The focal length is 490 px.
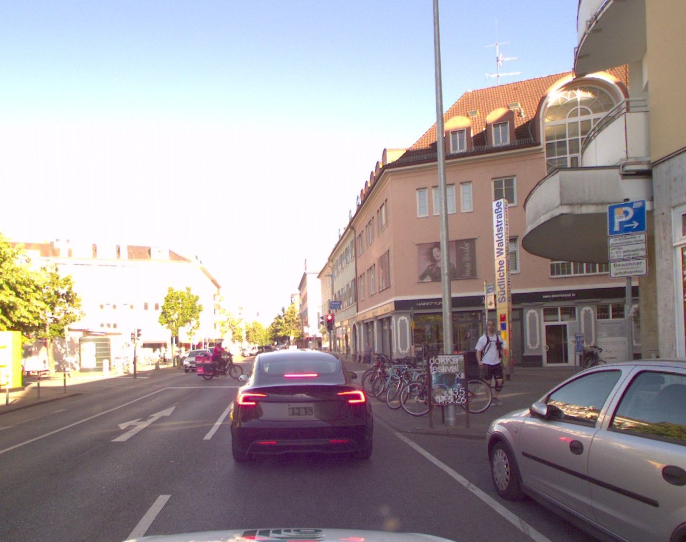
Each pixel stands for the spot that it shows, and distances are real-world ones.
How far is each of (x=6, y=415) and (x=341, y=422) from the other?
11.4 meters

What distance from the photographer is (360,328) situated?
39.3 meters

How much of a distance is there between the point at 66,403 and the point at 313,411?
12.3 meters

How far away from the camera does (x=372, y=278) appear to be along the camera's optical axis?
3512 centimetres

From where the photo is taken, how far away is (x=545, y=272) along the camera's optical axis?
2661 cm

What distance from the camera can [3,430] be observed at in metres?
9.01

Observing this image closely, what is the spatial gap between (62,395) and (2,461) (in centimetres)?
1176

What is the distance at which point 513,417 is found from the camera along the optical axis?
4717 mm

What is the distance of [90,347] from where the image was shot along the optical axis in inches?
1339

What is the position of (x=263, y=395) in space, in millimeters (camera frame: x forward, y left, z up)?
(5612, 958, -1452)

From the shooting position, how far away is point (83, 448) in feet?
22.3

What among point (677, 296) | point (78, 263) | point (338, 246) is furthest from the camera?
point (78, 263)

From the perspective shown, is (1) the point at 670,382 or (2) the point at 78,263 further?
(2) the point at 78,263

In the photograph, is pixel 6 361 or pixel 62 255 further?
pixel 62 255

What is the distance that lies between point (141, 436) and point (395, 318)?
21.1m

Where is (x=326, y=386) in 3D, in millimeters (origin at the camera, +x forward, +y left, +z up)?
(5533, 213, -1308)

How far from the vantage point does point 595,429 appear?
11.4 feet

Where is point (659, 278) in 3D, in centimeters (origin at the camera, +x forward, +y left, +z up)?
(938, -536, -22)

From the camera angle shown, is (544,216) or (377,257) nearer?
(544,216)

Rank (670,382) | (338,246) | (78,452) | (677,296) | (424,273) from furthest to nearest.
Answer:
1. (338,246)
2. (424,273)
3. (677,296)
4. (78,452)
5. (670,382)

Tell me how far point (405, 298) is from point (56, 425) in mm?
20720

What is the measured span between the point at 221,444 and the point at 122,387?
1569cm

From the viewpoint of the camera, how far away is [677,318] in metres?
8.98
